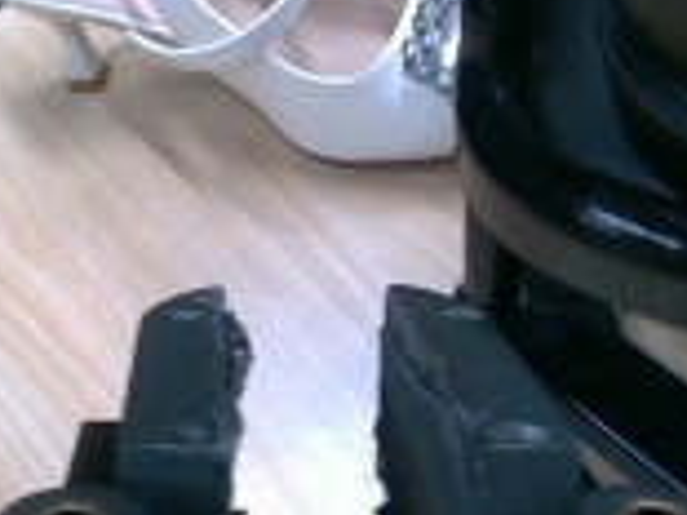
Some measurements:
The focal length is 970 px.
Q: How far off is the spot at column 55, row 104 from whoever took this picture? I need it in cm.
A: 40.2 cm.
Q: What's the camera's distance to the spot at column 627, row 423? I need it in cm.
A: 26.9 cm.
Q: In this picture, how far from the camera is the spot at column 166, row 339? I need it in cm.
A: 9.9 cm.
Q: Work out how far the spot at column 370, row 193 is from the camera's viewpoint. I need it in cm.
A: 34.8 cm.
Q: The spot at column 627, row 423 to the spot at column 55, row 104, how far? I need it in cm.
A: 26.3 cm.
